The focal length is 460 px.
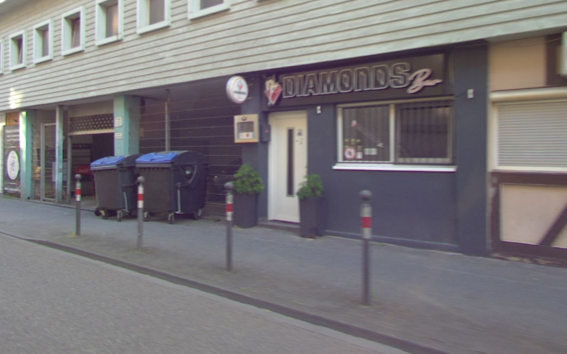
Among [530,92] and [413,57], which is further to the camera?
[413,57]

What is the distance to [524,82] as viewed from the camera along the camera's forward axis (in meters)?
6.05

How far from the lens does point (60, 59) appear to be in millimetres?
12999

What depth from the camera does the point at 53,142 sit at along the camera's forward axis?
1585 cm

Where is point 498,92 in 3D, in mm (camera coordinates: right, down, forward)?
(2903, -1114, 6205)

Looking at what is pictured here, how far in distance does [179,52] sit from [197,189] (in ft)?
9.41

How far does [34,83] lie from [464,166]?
43.3 ft

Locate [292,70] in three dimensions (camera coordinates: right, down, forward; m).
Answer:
(0.16, -1.89, 8.26)

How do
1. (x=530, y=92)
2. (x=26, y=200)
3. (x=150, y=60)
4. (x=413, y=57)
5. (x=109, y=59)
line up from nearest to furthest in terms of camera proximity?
(x=530, y=92), (x=413, y=57), (x=150, y=60), (x=109, y=59), (x=26, y=200)

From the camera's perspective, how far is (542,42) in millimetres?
5848

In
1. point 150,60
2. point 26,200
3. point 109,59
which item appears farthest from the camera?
point 26,200

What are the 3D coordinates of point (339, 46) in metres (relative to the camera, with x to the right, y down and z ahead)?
(0.90, -2.04, 7.26)

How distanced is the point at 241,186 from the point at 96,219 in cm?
431

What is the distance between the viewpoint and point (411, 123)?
7003mm

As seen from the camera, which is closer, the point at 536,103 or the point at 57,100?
the point at 536,103

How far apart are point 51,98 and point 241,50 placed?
25.6ft

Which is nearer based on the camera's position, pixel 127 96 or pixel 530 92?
pixel 530 92

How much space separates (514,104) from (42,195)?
1422cm

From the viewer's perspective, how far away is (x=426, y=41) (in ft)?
21.1

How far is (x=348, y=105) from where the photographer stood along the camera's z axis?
25.2ft

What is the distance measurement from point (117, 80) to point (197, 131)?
13.2 m

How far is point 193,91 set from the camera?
1101cm

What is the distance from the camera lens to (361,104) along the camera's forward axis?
7559 millimetres
